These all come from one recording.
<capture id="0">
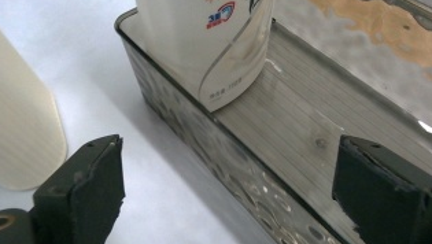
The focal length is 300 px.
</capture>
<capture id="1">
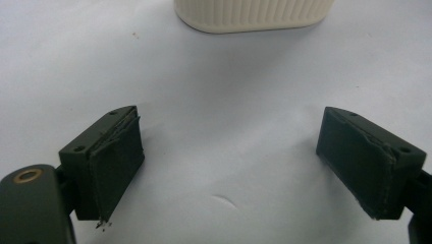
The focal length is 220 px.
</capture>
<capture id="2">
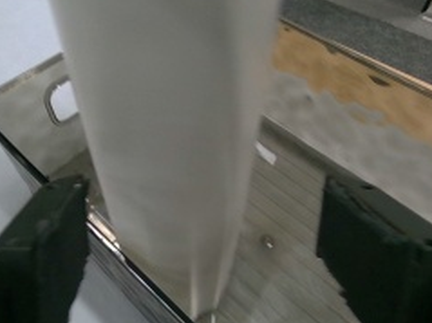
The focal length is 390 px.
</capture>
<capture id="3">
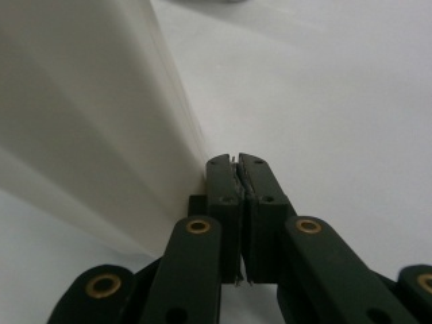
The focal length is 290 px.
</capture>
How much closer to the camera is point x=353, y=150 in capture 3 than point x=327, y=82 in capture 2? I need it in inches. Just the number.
4.2
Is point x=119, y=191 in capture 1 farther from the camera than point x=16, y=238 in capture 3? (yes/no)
No
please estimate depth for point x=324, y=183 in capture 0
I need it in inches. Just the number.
8.2
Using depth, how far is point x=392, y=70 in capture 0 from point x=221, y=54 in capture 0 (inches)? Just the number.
5.3
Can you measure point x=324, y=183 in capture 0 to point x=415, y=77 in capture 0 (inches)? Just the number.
3.9
